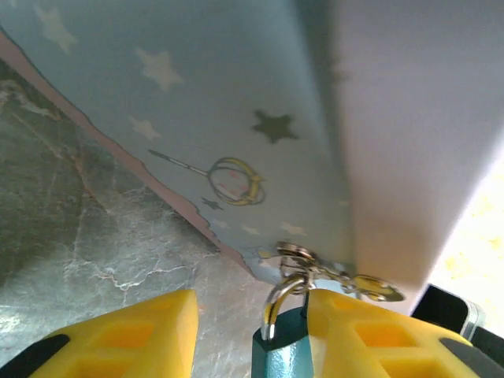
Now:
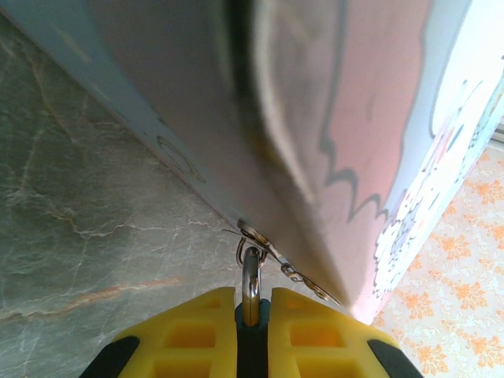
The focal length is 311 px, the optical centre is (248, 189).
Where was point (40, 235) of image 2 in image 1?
[90, 295]
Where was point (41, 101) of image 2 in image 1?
[82, 186]
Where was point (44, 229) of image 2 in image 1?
[93, 290]
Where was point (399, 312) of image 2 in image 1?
hidden
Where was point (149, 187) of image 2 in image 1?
[168, 234]
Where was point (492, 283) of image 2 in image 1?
[473, 249]
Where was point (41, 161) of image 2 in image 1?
[86, 234]
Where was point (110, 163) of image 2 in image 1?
[137, 222]
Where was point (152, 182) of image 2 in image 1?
[170, 229]
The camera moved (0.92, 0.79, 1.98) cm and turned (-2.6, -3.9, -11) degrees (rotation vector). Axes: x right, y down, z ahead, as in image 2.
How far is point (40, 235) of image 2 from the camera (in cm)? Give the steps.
In image 1: (90, 295)
Lens distortion: small
Without the rotation = (90, 295) rotated by (2.6, 3.9, 11) degrees = (102, 248)
Shift in x = 102 - 40 = 62 px
Pixels from centre = 102 - 248 = -146 px
Depth = (focal length * move right - pixels from centre * move ahead) / shift = (311 * 0.92 - (-146) * 1.98) / 62 = (286.12 - (-289.08)) / 62 = 575.2 / 62 = 9.3 cm
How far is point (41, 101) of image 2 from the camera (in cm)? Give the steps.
In image 1: (82, 186)
Lens distortion: small
Without the rotation = (82, 186) rotated by (2.6, 3.9, 11) degrees = (112, 144)
Shift in x = 112 - 41 = 71 px
Pixels from centre = 112 - 248 = -136 px
Depth = (focal length * move right - pixels from centre * move ahead) / shift = (311 * 0.92 - (-136) * 1.98) / 71 = (286.12 - (-269.28)) / 71 = 555.4 / 71 = 7.8 cm
